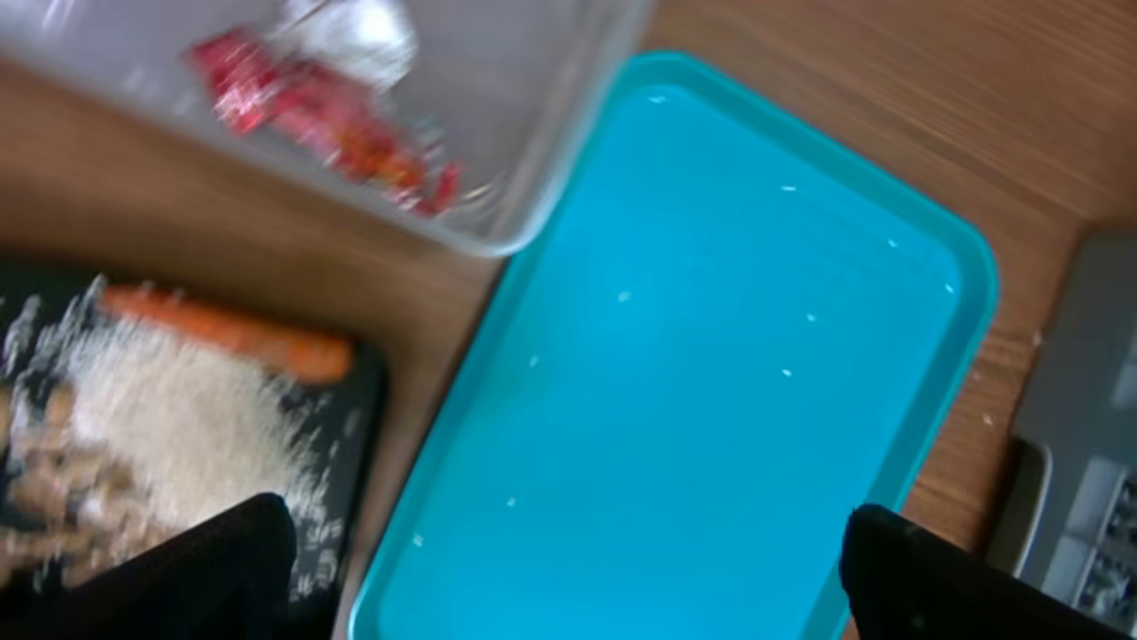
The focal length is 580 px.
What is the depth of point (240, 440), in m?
0.314
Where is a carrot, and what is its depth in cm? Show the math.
Position in the image: (306, 354)
Opposite edges: (101, 304), (349, 366)
Size in the image = sqrt((349 - 101)**2 + (366 - 304)**2) = 256 px
Real size ~ 13.1 cm
Depth = focal length * real size / size in the image = 580 * 13.1 / 256 = 29.7 cm
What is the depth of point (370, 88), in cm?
26.2
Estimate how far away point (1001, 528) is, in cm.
41.0
